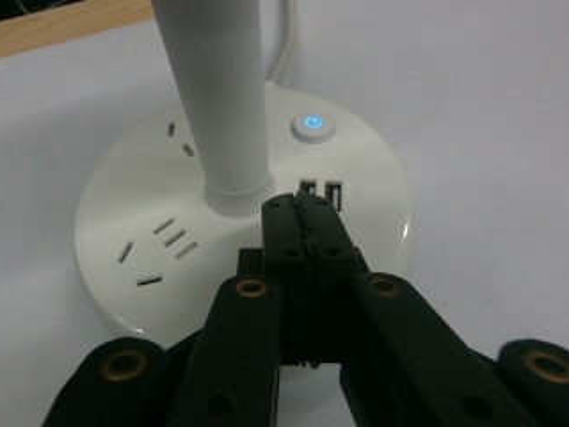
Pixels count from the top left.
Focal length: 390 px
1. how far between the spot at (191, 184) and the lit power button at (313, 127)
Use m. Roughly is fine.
Looks like 0.05 m.
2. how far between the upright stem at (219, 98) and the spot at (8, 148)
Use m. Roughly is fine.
Looks like 0.17 m.
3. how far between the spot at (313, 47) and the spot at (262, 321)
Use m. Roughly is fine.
Looks like 0.20 m.
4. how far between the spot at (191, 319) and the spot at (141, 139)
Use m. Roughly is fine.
Looks like 0.08 m.
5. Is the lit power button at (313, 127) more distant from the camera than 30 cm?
no
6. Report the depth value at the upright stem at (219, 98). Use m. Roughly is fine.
About 0.08 m.
